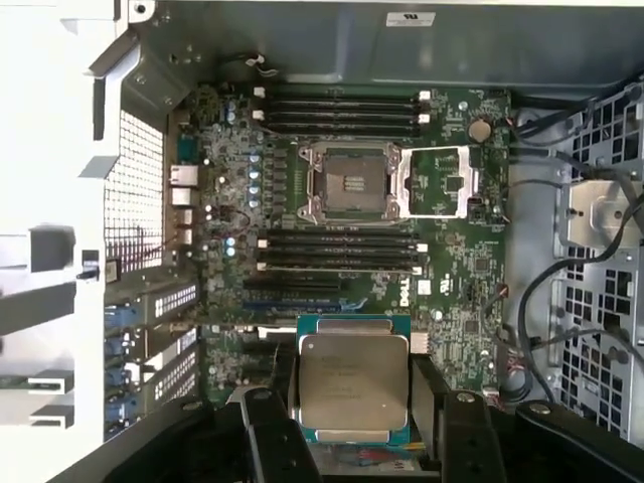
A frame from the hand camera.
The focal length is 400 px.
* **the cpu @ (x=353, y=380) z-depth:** 15.6 cm.
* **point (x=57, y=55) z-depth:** 39.1 cm.
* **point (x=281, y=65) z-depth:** 33.9 cm.
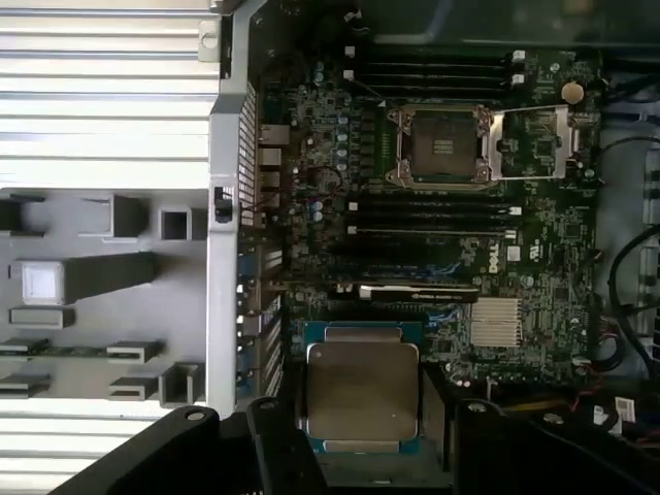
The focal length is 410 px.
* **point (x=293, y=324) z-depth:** 37.7 cm.
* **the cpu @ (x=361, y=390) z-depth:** 15.6 cm.
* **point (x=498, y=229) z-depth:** 36.8 cm.
